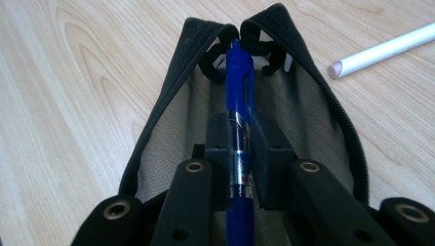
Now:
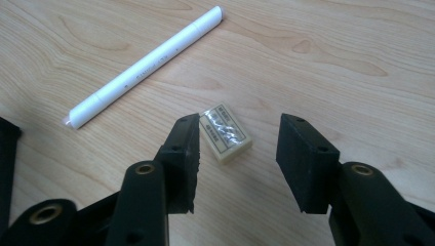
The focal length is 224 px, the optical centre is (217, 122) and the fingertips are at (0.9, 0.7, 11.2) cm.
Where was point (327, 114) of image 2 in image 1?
out of view
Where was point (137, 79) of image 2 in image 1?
[404, 50]
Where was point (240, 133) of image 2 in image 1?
out of view
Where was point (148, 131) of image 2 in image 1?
[409, 103]
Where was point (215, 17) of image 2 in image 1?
out of view
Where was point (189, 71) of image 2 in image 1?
out of view
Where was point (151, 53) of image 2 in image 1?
[420, 29]
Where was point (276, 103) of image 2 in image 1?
out of view
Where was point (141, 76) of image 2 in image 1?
[409, 48]
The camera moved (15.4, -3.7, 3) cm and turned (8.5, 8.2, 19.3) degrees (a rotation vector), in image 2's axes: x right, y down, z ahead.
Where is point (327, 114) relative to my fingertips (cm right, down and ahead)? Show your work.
Same point in image 1: out of view, so can't triangulate
Depth by eye: about 14.0 cm
Right of the camera = (x - centre x) * depth / focal length = (327 - 217) * 14.0 / 224 = 6.9 cm
Down from the camera = (y - centre y) * depth / focal length = (114 - 122) * 14.0 / 224 = -0.5 cm
From the fingertips = (right, down, depth) - fingertips = (6.9, -0.5, 14.0) - (0.9, 0.7, 11.2) = (6.0, -1.2, 2.8) cm
Would closing now pinch that exact spot? no
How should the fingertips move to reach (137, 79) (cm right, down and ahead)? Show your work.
Same point in image 1: (404, 50)
Lens distortion: small
Without the rotation = (404, 50) rotated by (-8.5, -8.2, -19.3) degrees = (325, 45)
Parallax in x = 325 - 137 = 188 px
Pixels from centre = 325 - 217 = 108 px
Depth = (focal length * move right - pixels from centre * move ahead) / parallax = (224 * 15.4 - 108 * 3) / 188 = (3449.6 - 324) / 188 = 3125.6 / 188 = 16.6 cm
Right of the camera = (x - centre x) * depth / focal length = (137 - 217) * 16.6 / 224 = -5.9 cm
Down from the camera = (y - centre y) * depth / focal length = (79 - 122) * 16.6 / 224 = -3.2 cm
From the fingertips = (right, down, depth) - fingertips = (-5.9, -3.2, 16.6) - (0.9, 0.7, 11.2) = (-6.8, -3.9, 5.4) cm
Would closing now pinch that exact spot? no
